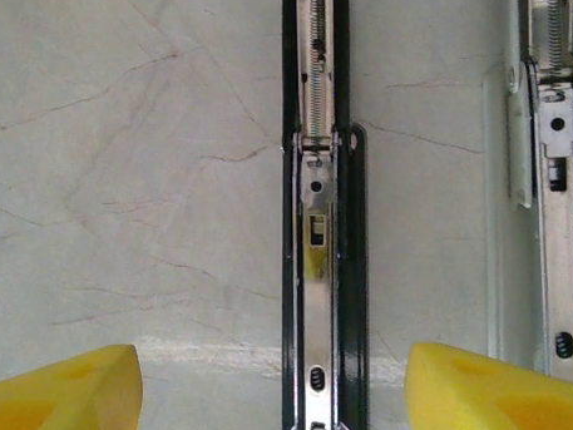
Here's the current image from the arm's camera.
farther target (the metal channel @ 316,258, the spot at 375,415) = The spot at 375,415.
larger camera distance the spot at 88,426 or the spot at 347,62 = The spot at 347,62.
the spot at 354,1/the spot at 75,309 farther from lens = The spot at 75,309.
